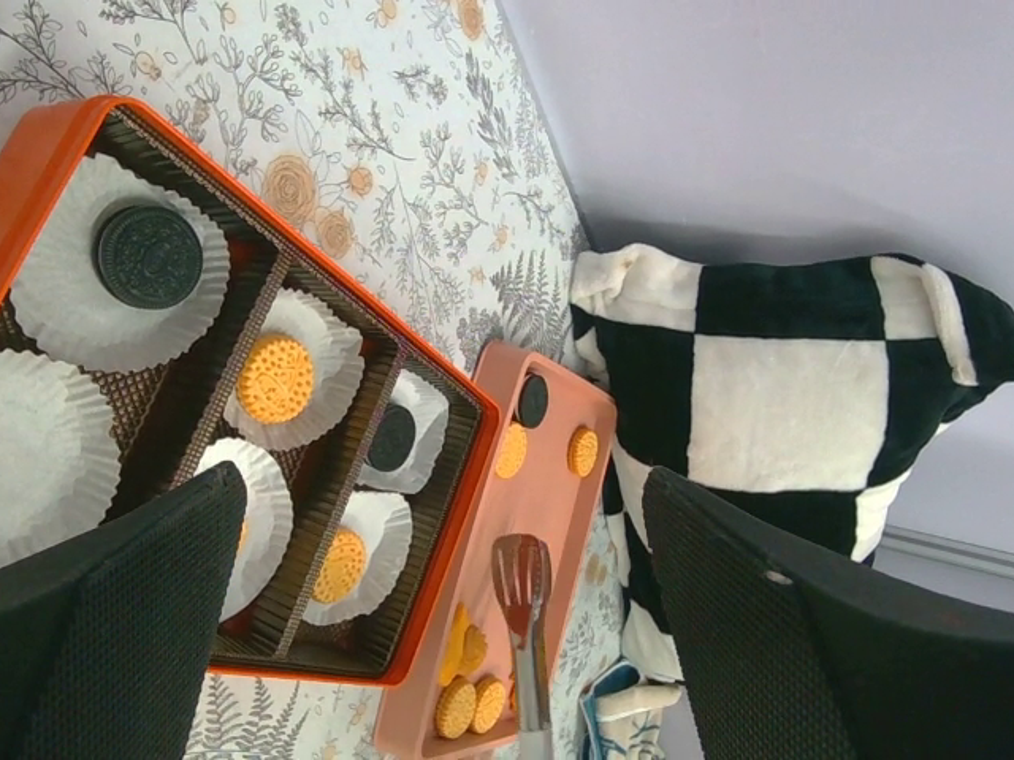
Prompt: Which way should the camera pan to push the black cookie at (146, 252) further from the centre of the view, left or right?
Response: right

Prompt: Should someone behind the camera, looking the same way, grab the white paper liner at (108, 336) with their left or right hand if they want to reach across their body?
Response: right

